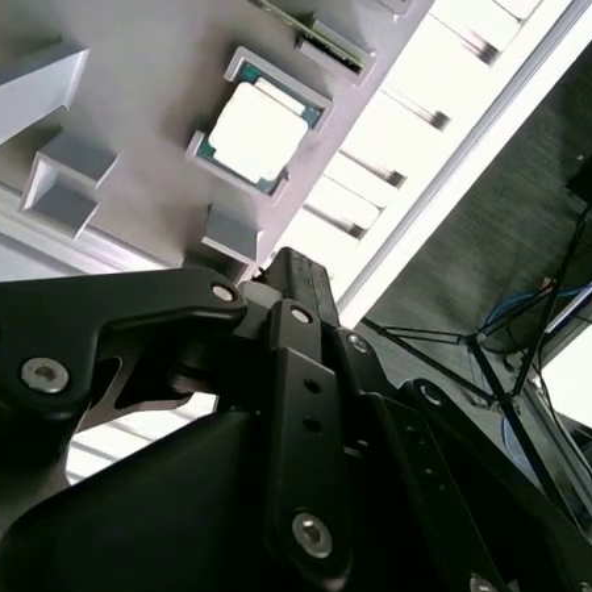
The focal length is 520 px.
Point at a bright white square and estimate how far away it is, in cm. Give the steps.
Pixel: (255, 137)
Edge pixels: (221, 115), (291, 157)
Apparent span = √((291 - 221)² + (157 - 115)²) = 82 px
Real span ≈ 4.3 cm
Distance from the camera = focal length · real span / apparent span = 520 · 4.3 / 82 = 27.3 cm
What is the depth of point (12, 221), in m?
0.330
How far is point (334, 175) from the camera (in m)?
0.310
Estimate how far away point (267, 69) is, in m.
0.261
